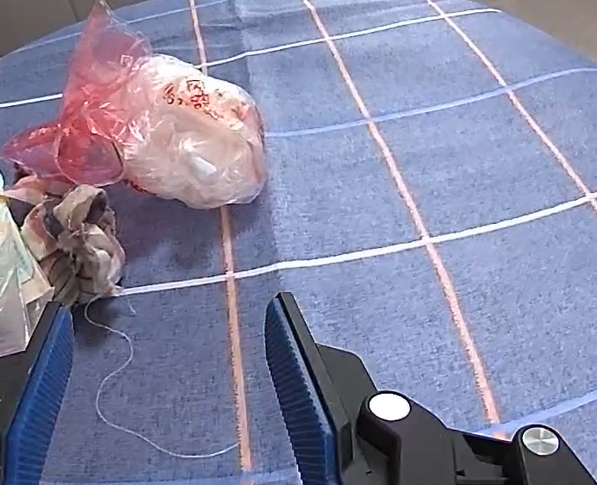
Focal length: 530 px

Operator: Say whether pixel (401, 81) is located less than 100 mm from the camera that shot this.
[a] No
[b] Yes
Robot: [a]
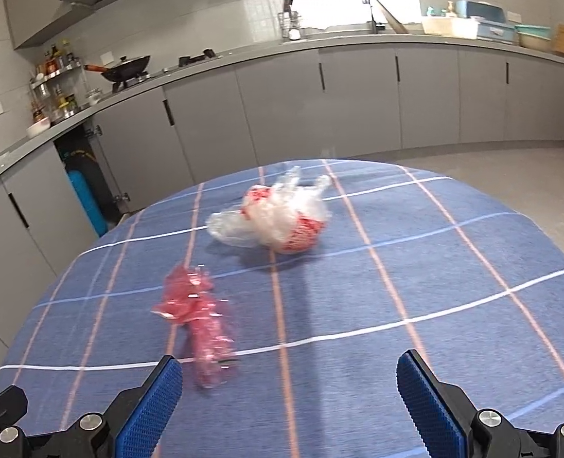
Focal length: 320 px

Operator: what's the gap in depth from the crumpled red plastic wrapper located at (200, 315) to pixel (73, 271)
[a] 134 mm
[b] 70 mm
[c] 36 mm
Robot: [a]
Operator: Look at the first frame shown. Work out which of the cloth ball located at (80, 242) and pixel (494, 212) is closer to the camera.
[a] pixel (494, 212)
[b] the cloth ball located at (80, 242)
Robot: [b]
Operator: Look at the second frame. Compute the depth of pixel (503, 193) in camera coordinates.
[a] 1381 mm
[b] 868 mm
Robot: [a]
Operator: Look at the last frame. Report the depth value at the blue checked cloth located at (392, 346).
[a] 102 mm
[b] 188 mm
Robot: [b]
